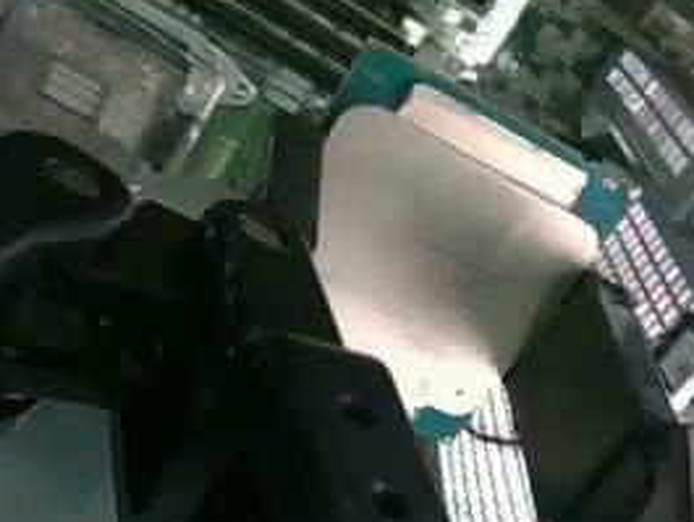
Query: How far back from the lens is the point at (593, 284)?
(A) 3 centimeters (B) 2 centimeters (C) 7 centimeters (D) 15 centimeters
Result: (D)
Query: camera to the point at (420, 38) distance pls
(A) 69 centimeters (B) 33 centimeters
Result: (B)
Query: How far does the point at (611, 421) lie from the point of view of this shot?
(A) 3 centimeters (B) 7 centimeters (C) 13 centimeters
Result: (C)
Query: Check if the point at (250, 337) is closer to camera than the point at (347, 289).
(A) Yes (B) No
Result: (A)
Query: What depth does the camera see the point at (564, 116) at?
(A) 129 centimeters (B) 35 centimeters (C) 67 centimeters (D) 246 centimeters
Result: (B)
Query: How much is the distance from the point at (611, 421) to the point at (250, 337)? Round it.
Result: 6 centimeters
